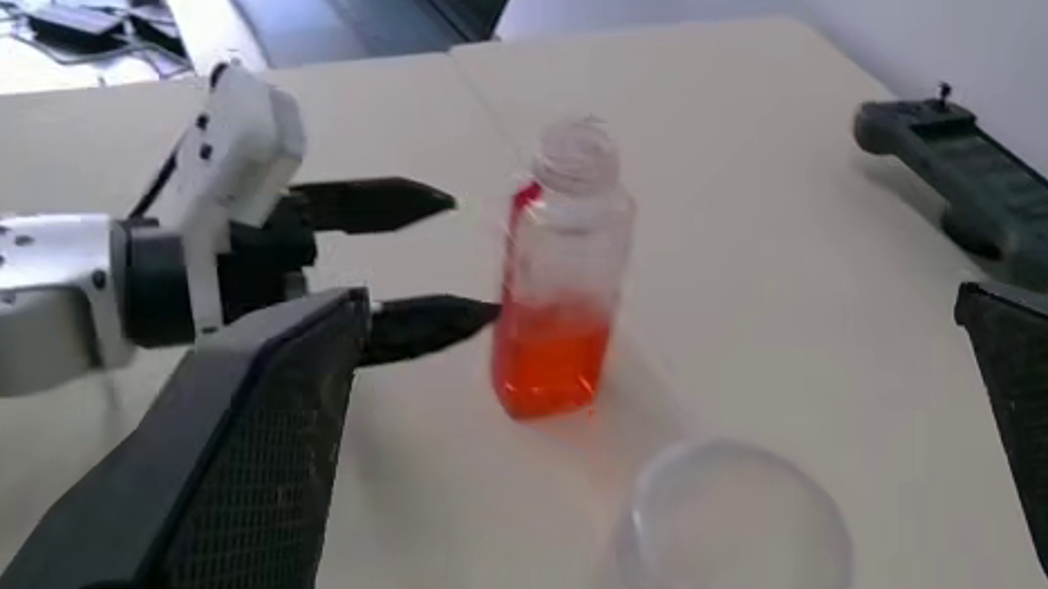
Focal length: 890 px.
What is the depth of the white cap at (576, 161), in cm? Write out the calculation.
True span: about 3.1 cm
Edge pixels: (576, 119), (576, 193)
Apparent span = 193 - 119 = 74 px
Distance = focal length * true span / apparent span = 890 * 3.1 / 74 = 37.3 cm
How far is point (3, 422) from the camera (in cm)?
39.5
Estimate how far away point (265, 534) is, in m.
0.072
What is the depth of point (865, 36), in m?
0.853
